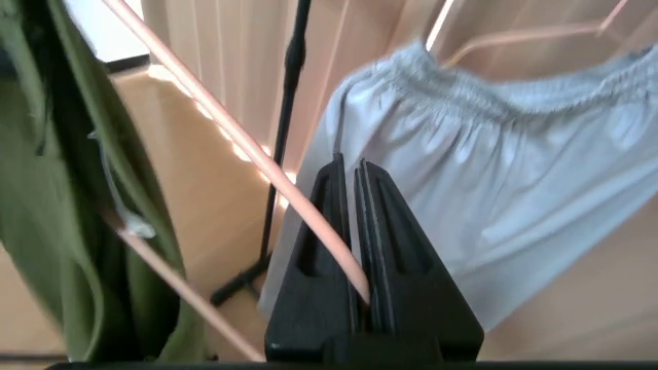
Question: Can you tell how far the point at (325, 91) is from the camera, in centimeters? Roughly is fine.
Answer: Somewhere near 78 centimeters.

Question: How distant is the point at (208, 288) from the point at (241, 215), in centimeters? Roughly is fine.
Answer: Straight line: 27 centimeters.

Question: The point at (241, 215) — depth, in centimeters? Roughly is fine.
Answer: The depth is 117 centimeters.

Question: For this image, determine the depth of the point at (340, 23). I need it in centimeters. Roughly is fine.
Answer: Its depth is about 64 centimeters.

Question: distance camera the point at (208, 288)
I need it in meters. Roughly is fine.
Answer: 1.01 meters from the camera.

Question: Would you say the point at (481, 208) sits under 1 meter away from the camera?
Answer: Yep.

